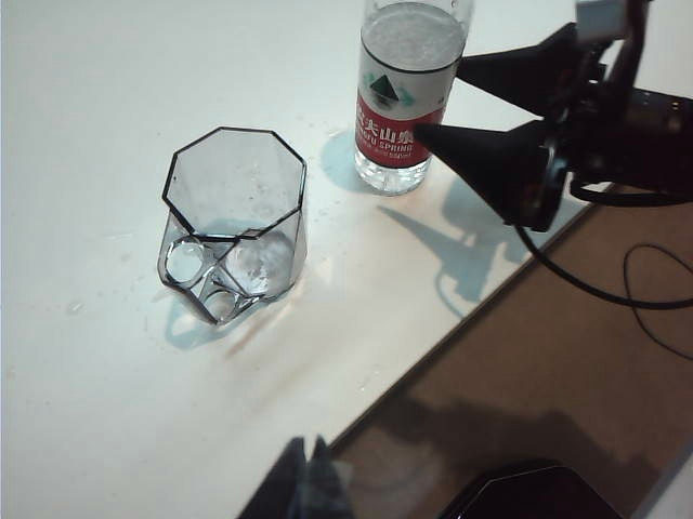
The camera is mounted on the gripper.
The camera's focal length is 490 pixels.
Q1. Grasp planning: width of the mug at (x=234, y=223), in m? Roughly is fine.
A1. 0.08

Q2. How far is it from the bottle at (x=401, y=103) over to the mug at (x=234, y=223), in m? Roughly is fine.
A2. 0.15

Q3. Depth of the bottle at (x=401, y=103) from the viewer, in m? Roughly is fine.
A3. 0.32

Q4. How far is the mug at (x=234, y=223) from where the picture was taken, in m? Roughly is fine.
A4. 0.38

Q5. Estimate the actual length of the mug at (x=234, y=223). I need it in m. Roughly is fine.
A5. 0.13

